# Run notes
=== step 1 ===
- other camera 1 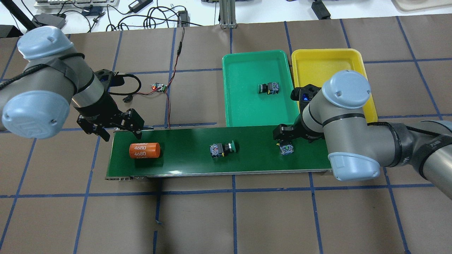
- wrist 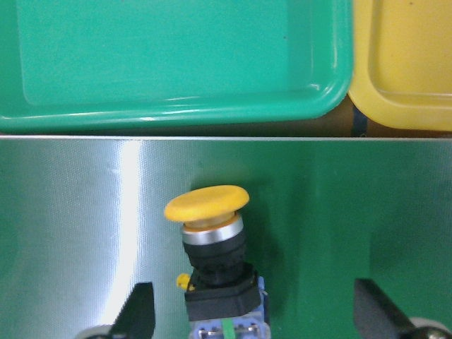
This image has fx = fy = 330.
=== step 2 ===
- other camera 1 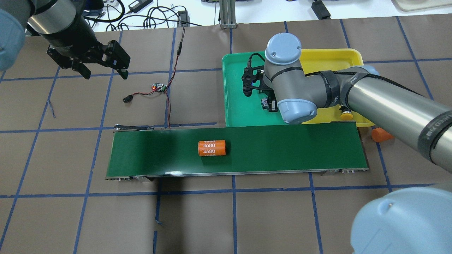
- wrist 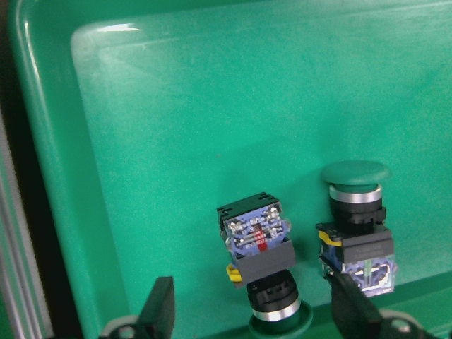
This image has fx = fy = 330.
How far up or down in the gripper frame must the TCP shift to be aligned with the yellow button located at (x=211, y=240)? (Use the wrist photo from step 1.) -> up: 31 mm
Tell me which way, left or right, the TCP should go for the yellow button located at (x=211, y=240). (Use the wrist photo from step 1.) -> left
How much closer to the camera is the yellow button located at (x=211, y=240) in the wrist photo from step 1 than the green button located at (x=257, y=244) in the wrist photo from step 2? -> 43 mm
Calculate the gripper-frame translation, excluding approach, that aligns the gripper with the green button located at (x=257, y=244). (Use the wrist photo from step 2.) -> right: 4 mm, up: 15 mm
